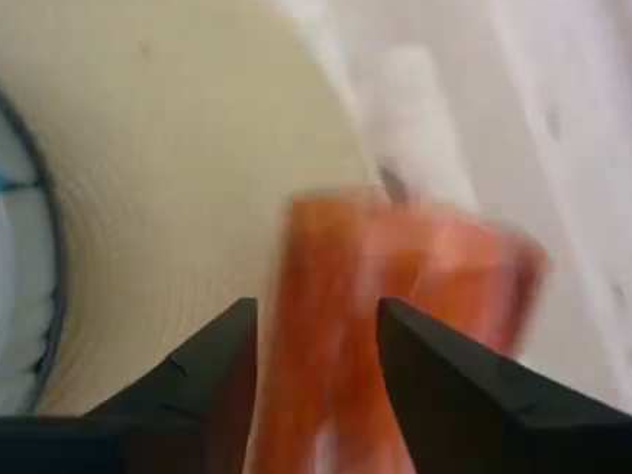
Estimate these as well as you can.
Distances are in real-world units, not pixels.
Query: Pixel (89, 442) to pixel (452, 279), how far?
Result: ~13.3 centimetres
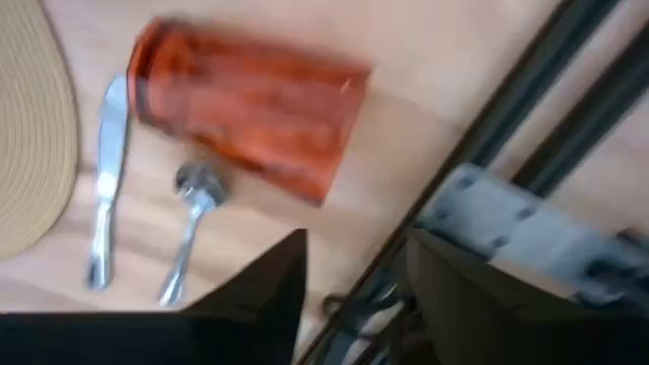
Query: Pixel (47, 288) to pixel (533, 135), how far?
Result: ~44.9 centimetres
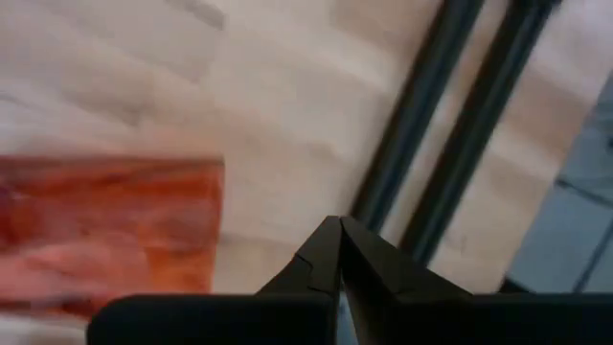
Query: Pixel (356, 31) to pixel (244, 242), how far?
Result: ~16.1 centimetres
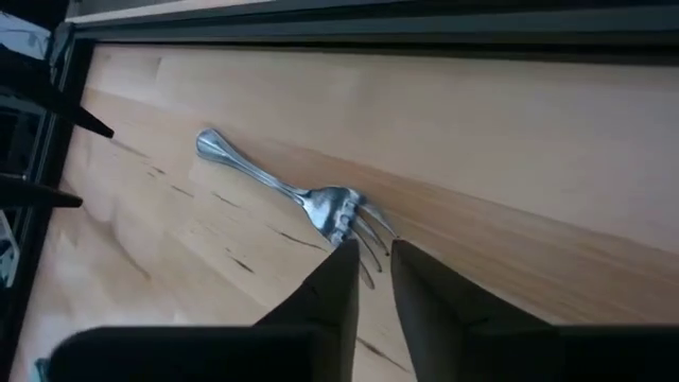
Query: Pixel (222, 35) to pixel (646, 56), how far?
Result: ~22.2 centimetres
